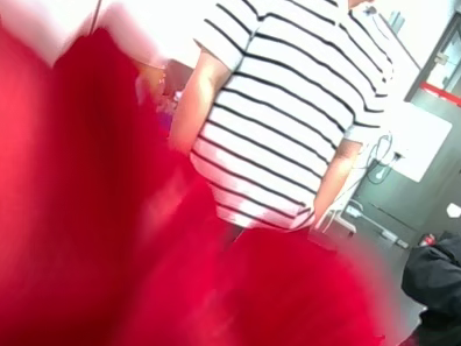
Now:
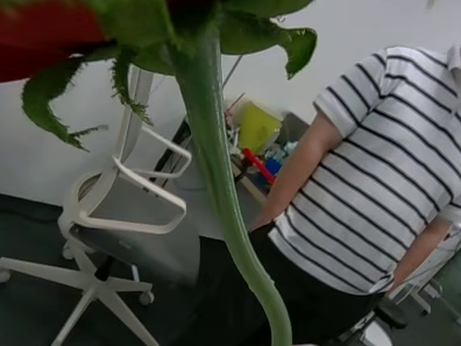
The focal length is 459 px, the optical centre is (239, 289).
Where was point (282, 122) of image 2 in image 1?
[165, 71]
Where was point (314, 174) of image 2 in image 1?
[210, 115]
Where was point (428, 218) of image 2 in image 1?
[335, 140]
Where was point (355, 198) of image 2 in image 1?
[256, 133]
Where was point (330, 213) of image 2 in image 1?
[233, 155]
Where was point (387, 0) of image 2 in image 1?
out of view
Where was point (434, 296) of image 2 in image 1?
[356, 215]
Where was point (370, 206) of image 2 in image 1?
[273, 138]
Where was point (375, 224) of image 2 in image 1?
[282, 155]
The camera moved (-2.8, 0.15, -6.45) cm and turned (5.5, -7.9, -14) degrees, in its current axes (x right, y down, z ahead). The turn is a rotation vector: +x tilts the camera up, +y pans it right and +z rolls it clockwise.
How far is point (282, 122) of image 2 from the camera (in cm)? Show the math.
Match in image 1: (165, 71)
Lens distortion: small
With the camera's turn undone = (165, 71) rotated by (-5.5, 7.9, 14) degrees = (277, 120)
Shift in x = 277 − 282 = -5 px, too small to triangulate
Depth ≈ 256.3 cm
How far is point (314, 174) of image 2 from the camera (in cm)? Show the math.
Match in image 1: (210, 115)
Lens distortion: small
With the camera's turn undone = (210, 115) rotated by (-5.5, 7.9, 14) degrees = (309, 168)
Shift in y = 168 − 174 = -6 px, too small to triangulate
Depth ≈ 116.3 cm
